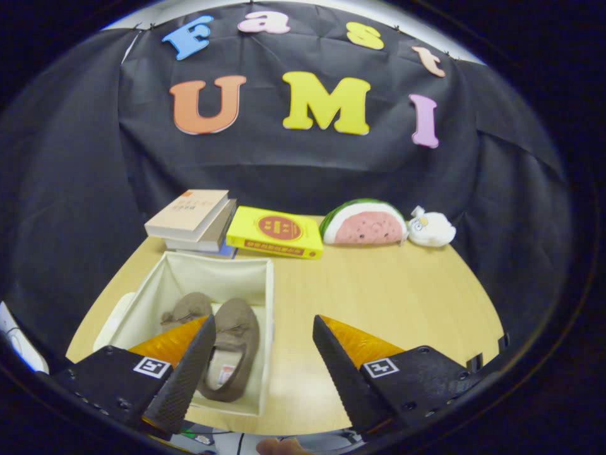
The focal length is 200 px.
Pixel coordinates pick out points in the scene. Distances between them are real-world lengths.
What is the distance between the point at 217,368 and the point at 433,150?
3.857 feet

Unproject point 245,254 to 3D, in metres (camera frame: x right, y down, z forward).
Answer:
(-0.155, 0.085, 0.538)

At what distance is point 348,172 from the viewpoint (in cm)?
81.3

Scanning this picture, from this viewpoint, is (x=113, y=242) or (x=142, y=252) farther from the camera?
(x=113, y=242)

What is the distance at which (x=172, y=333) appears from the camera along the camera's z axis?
9.2cm

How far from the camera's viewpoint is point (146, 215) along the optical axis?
79.4cm

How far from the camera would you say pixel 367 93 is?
2.117ft

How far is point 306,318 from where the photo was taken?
372mm

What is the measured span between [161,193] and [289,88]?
0.778 metres

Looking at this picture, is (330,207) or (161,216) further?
(330,207)

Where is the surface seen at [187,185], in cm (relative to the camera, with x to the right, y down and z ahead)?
(-49.1, -21.3, 75.8)

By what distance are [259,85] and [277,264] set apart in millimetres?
784

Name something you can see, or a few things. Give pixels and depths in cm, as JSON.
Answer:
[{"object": "watermelon-slice plush toy", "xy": [365, 223], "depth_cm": 58.5}, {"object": "small white plush toy", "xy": [432, 229], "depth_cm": 61.1}, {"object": "light wooden tabletop", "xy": [398, 297], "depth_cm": 44.4}, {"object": "yellow book", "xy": [276, 232], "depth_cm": 55.5}, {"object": "storage box", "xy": [206, 269], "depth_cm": 29.1}]

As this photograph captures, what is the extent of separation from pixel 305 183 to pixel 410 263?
0.534 metres

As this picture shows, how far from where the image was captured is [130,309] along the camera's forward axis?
0.165m

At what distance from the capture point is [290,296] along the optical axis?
1.392 ft

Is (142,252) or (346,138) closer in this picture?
(142,252)

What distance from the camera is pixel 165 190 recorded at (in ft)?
2.517
